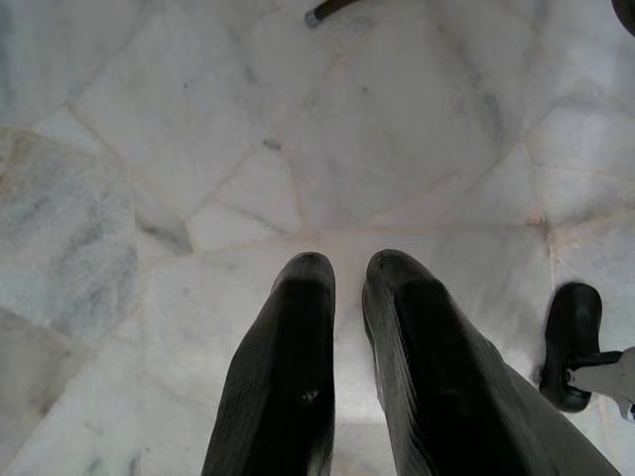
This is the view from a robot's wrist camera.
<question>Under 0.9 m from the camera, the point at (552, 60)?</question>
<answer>yep</answer>
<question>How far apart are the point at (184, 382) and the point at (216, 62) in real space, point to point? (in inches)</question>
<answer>Somewhere around 23 in.</answer>
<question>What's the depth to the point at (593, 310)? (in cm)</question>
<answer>Roughly 63 cm from the viewpoint.</answer>
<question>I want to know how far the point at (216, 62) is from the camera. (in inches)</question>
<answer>29 in.</answer>
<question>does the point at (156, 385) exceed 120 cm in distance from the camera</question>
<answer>nope</answer>
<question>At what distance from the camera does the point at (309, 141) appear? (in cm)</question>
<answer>It's roughly 71 cm from the lens.</answer>
